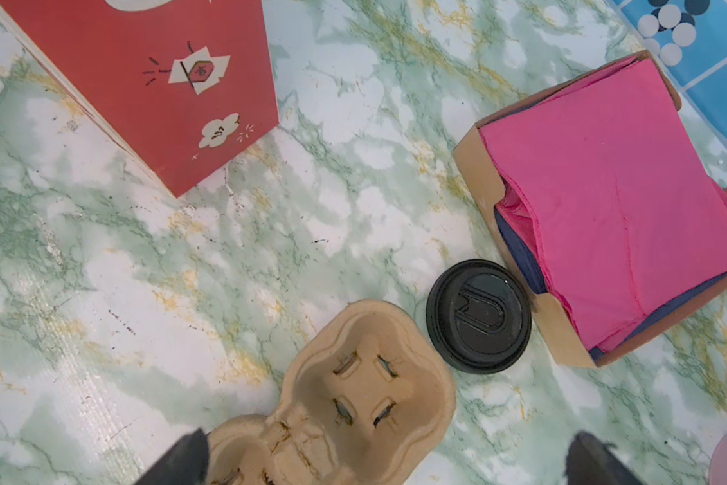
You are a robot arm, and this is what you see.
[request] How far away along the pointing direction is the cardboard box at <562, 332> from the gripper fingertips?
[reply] Approx. 8.6 in.
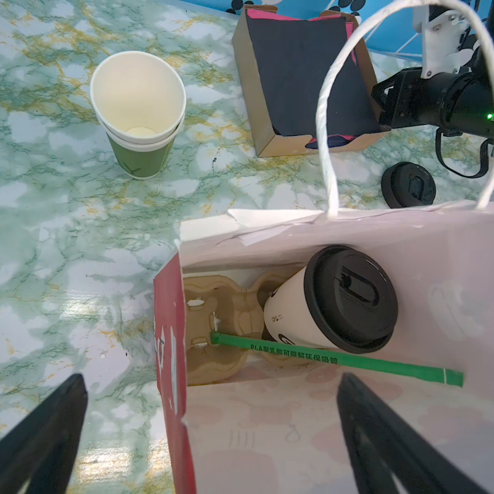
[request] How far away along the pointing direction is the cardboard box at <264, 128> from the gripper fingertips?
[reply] Approx. 14.0 in.
